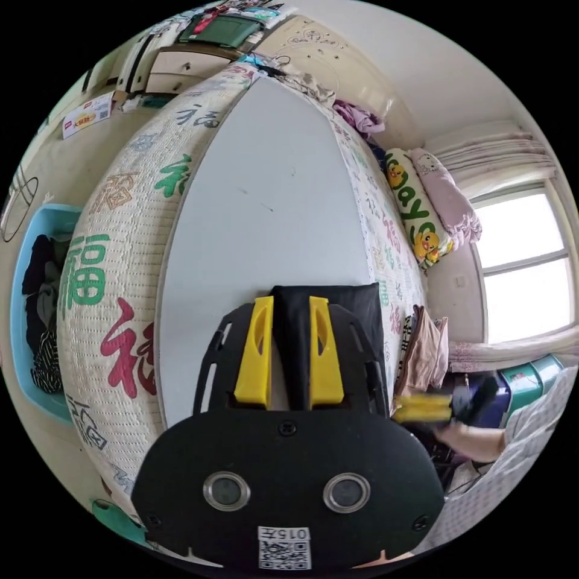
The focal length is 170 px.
> I'm wondering how far the point at (225, 208) is from the point at (254, 216). Report lengths in cm. Leave out the unit.
5.1
> Checking: how far is the point at (191, 401) from my camera right now in cm? Leave out the unit.
16.7
> The point at (254, 216) or the point at (157, 380), which one's closer?
point at (157, 380)
> Tell me the distance from the viewpoint to the point at (224, 199). Report lengths in cm. Leave out the unit.
23.3
> Distance from the point at (157, 380) to the point at (191, 401) in cm? Leave out the unit.
5.0
> dist the point at (356, 233) to the point at (330, 394) in cm? Leave out the unit.
51.4
> What margin of depth does the point at (356, 233) have over the point at (225, 208) in cm? Leave out the unit.
24.7
> How far does the point at (330, 394) lie from the point of view of this shot in cm? Leave out the unit.
6.1
